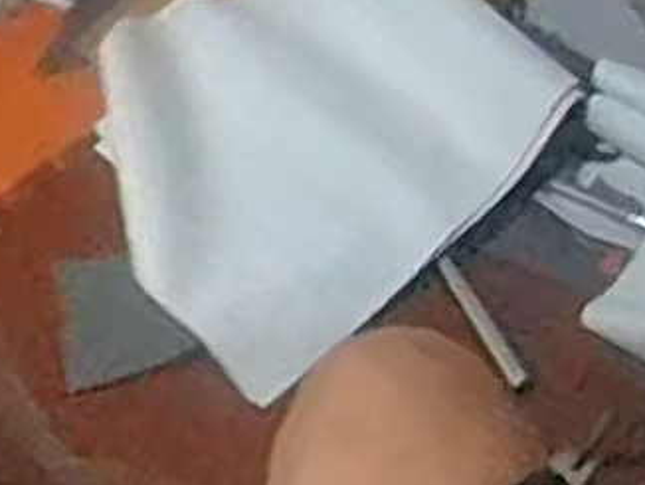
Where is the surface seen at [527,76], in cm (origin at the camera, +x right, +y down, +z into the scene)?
(18.0, -14.5, 123.9)

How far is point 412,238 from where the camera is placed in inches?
45.78

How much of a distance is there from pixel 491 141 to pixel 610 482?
31.4 centimetres

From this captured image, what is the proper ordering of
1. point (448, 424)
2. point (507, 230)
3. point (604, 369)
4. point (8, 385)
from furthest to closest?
point (507, 230) > point (604, 369) > point (448, 424) > point (8, 385)

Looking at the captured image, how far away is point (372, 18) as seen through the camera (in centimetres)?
127.4

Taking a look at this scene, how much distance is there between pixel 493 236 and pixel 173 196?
0.264 metres

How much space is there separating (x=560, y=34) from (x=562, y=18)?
16mm

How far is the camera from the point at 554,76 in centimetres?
123.3

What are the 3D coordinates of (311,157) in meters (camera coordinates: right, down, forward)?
(-0.009, -0.071, 1.193)

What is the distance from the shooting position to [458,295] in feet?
3.723

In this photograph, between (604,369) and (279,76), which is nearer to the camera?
(604,369)

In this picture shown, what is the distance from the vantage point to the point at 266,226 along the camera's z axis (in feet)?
3.731

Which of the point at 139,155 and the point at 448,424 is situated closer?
the point at 448,424

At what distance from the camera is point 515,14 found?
1.299 metres

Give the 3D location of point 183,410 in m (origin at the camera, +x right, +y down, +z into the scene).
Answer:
(-0.101, 0.122, 1.027)

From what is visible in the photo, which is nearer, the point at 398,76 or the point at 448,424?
the point at 448,424

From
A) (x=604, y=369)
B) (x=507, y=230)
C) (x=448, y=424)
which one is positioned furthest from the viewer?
(x=507, y=230)

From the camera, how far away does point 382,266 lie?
1143 mm

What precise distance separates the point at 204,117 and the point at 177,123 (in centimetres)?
2.5

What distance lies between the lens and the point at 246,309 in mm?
1092

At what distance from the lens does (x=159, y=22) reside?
126.0 centimetres

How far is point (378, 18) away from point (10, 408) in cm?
91.7

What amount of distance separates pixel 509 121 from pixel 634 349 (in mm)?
250
